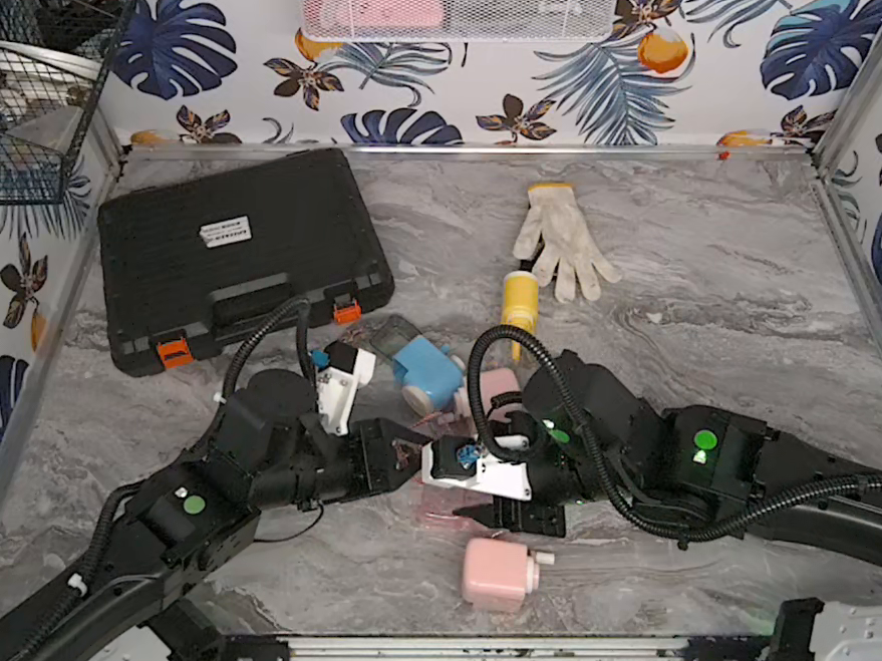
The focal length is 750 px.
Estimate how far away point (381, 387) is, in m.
0.971
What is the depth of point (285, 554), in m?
0.846
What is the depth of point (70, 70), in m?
0.825
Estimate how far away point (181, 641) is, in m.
0.653
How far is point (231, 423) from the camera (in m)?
0.589
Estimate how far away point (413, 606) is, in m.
0.810
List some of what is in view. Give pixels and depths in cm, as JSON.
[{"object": "black wire basket", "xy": [1, 98], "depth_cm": 84.5}, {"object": "white knit work glove", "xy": [569, 252], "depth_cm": 108.2}, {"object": "black plastic tool case", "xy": [195, 262], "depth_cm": 101.5}]
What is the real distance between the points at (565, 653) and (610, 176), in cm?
70.1
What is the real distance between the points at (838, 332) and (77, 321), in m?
1.050
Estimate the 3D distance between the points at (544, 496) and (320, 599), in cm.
34.6
